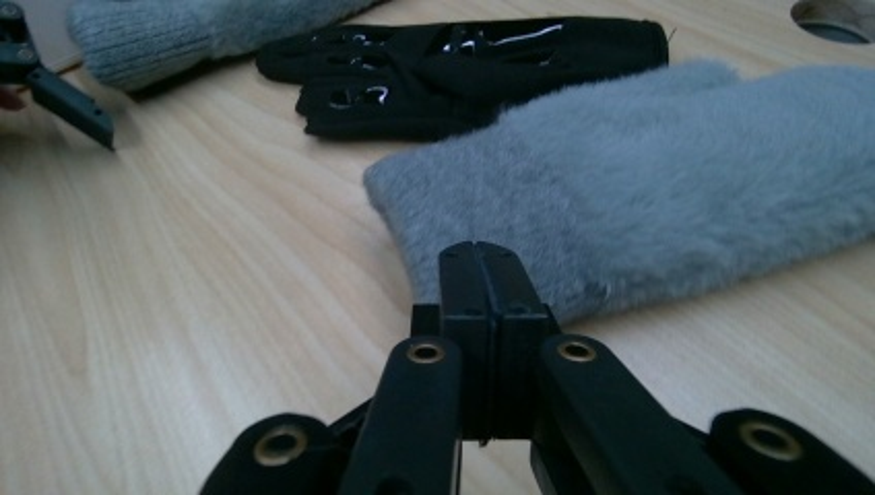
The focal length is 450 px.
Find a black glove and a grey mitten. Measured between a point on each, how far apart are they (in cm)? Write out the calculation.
Black glove: pixel (405, 81), depth ~ 22.2 cm
Grey mitten: pixel (669, 180), depth ~ 15.4 cm
Difference across the image ~ 11.2 cm
Depth difference = 22.2 - 15.4 = 6.8 cm
Total distance = sqrt(difference across the image**2 + depth difference**2) = sqrt(11.2**2 + 6.8**2) = 13.1 cm
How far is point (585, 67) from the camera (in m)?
0.215
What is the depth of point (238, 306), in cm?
17.7
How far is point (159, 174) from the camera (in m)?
0.224
